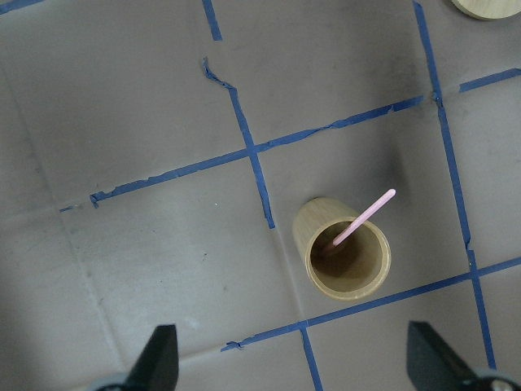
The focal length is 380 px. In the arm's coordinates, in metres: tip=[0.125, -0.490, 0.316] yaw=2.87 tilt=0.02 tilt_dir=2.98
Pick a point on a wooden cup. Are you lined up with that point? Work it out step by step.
Wooden cup: pixel (348, 274)
Spot straight below the gripper: (268, 218)
Gap right in the image ≈ 0.081 m
Gap up in the image ≈ -0.050 m
Image right, in the arm's axes = (cos(yaw), sin(yaw)) = (cos(2.87), sin(2.87)) = (-0.963, 0.268)
Image up, in the arm's axes = (-sin(yaw), cos(yaw)) = (-0.268, -0.963)
Move = gap right × image right + gap up × image up = 0.081 × (-0.963, 0.268) + (-0.050) × (-0.268, -0.963) = (-0.065, 0.070) m
New position = tip + move = (0.125, -0.490) + (-0.065, 0.070) = (0.060, -0.420) m
Distance to move = √((-0.065)² + 0.070²) = 0.096 m
Lined up (within 0.02 m)? 0.096 ≥ 0.02, so no
